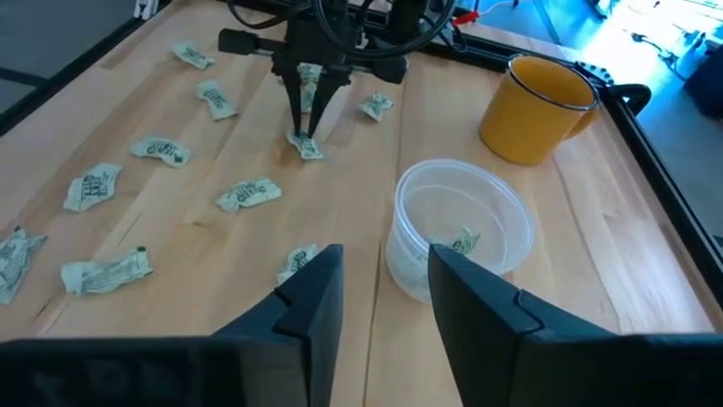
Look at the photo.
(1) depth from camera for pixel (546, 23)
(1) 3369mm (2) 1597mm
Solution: 1
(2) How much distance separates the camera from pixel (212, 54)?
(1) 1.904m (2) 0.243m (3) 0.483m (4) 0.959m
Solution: 3
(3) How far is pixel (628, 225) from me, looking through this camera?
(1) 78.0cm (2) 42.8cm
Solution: 2
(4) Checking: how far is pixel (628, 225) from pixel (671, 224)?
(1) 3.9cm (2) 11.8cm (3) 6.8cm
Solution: 3
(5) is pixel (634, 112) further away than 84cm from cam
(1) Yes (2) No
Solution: 2
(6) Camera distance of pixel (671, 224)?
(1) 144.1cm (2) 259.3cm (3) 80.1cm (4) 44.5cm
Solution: 4
